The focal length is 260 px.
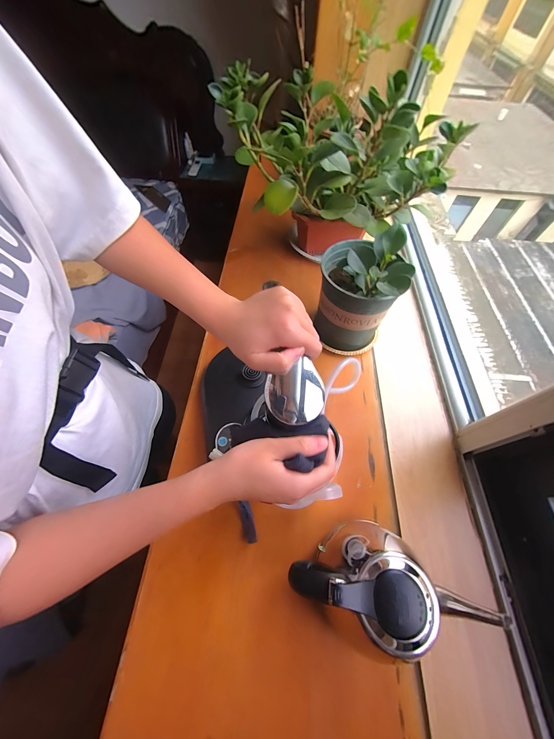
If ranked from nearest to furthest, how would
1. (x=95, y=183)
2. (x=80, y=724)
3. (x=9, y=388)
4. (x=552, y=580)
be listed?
1. (x=9, y=388)
2. (x=95, y=183)
3. (x=552, y=580)
4. (x=80, y=724)

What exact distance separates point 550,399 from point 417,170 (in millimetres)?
404

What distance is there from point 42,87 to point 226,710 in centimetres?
65.9

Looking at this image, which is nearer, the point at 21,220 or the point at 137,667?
the point at 21,220

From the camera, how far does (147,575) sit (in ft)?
1.20

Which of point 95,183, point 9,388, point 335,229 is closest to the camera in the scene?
point 9,388

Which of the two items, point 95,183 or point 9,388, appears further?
point 95,183

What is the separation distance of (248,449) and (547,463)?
454 millimetres

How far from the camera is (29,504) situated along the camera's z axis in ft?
0.94

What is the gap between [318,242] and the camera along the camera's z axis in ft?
2.16

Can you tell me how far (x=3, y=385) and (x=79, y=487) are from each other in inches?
7.76

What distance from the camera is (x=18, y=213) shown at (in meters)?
0.21

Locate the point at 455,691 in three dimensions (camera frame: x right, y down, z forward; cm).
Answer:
(21.7, 39.1, 31.5)

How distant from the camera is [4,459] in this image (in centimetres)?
20.6

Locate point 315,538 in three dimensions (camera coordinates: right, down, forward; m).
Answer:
(0.058, 0.255, 0.391)

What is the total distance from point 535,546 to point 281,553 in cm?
37.3

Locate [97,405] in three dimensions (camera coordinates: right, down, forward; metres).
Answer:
(-0.230, 0.046, 0.334)

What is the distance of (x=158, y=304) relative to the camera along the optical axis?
1.30m

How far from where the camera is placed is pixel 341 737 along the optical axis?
307 millimetres

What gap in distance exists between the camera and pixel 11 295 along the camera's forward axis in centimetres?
20.0

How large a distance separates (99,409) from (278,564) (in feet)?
1.07

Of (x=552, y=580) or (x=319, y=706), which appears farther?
(x=552, y=580)

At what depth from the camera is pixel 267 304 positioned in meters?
0.28
